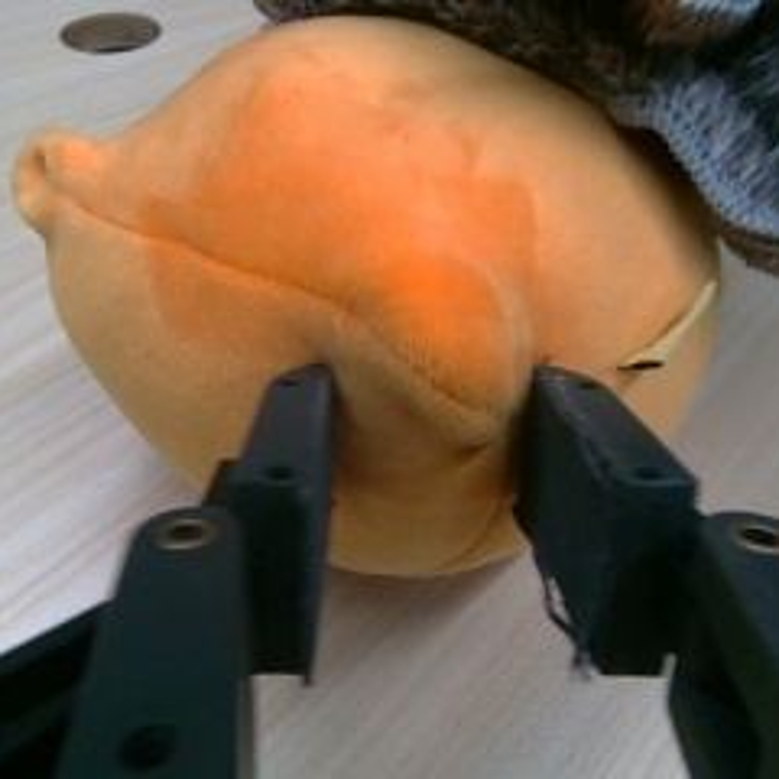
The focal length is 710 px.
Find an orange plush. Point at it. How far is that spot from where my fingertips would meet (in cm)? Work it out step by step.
Where the fingertips would meet: at (430, 436), depth ≈ 11.4 cm
Orange plush: at (378, 212), depth ≈ 11.7 cm
Forward = object depth - fingertip depth = 11.7 - 11.4 = 0.3 cm
Right of the fingertips ≈ -0.8 cm
Down from the fingertips ≈ -3.7 cm
Total distance = √(forward² + right² + down²) = √(0.3² + (-0.8)² + (-3.7)²) = 3.8 cm
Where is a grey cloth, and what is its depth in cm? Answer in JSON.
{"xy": [774, 86], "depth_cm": 14.3}
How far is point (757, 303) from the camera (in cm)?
24.4
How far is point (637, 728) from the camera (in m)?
0.150
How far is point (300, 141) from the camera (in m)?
0.120
